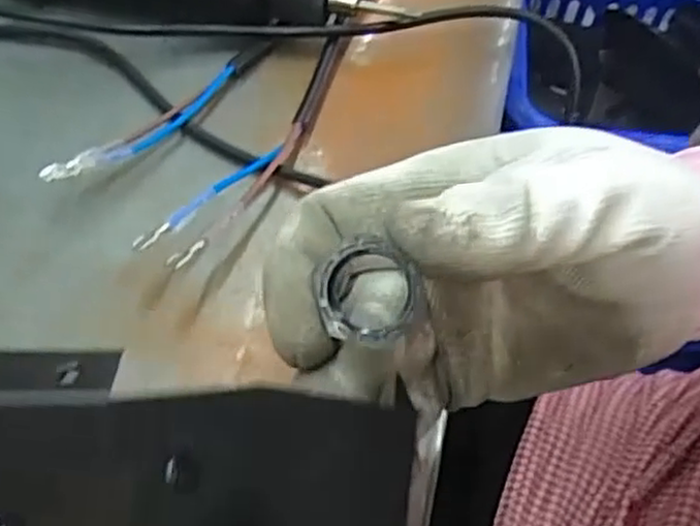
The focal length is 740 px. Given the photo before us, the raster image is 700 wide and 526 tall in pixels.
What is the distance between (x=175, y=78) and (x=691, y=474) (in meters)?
0.32

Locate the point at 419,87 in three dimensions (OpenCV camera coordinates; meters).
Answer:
(0.038, -0.098, 0.428)

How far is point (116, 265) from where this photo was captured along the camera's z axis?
31.9 cm

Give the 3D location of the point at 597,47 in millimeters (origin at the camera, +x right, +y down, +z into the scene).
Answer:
(240, -211, 767)

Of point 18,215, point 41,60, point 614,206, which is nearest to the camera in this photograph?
point 614,206

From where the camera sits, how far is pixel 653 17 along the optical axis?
857mm

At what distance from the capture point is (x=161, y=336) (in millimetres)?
300

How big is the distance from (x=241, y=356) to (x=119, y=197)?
0.343 ft

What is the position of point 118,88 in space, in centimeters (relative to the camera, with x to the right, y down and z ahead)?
(-12.2, -9.1, 38.4)

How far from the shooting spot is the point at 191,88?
1.361 ft

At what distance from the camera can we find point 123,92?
1.252 ft

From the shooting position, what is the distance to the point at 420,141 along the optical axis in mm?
450

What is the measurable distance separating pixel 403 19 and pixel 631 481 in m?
0.25

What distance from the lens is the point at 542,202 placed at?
6.67 inches

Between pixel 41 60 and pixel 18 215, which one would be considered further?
pixel 41 60

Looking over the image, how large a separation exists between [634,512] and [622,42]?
572 mm

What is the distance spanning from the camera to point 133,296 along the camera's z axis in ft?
1.02

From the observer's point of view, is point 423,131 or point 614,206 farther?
point 423,131

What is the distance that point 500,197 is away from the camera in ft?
0.55

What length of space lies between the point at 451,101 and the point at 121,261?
0.717ft

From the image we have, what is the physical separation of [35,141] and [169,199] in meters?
0.08

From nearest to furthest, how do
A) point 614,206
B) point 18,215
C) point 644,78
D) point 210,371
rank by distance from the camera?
1. point 614,206
2. point 210,371
3. point 18,215
4. point 644,78

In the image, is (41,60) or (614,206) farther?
(41,60)
